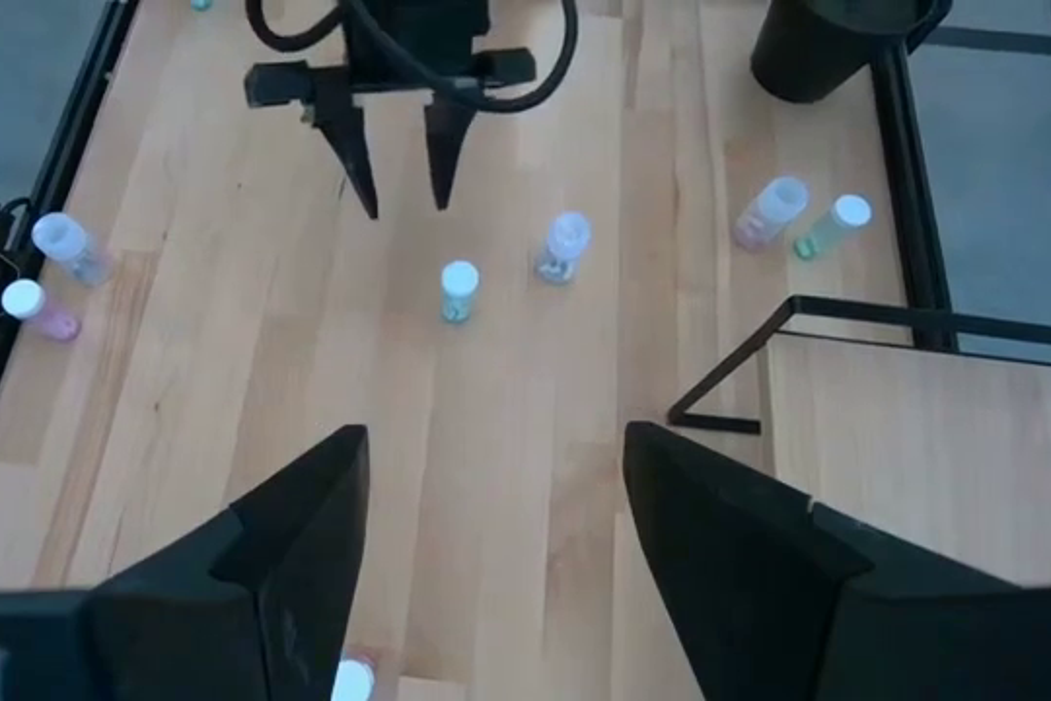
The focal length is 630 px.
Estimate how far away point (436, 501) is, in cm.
45.6
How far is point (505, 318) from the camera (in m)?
0.51
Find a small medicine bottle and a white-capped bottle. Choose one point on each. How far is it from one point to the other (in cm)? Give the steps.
Small medicine bottle: pixel (39, 312), depth ≈ 45.0 cm
White-capped bottle: pixel (779, 203), depth ≈ 48.5 cm
Difference across the image ≈ 55.8 cm
Depth difference = 48.5 - 45.0 = 3.5 cm
Total distance = sqrt(difference across the image^2 + depth difference^2) = sqrt(55.8^2 + 3.5^2) = 55.9 cm
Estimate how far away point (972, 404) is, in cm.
33.7
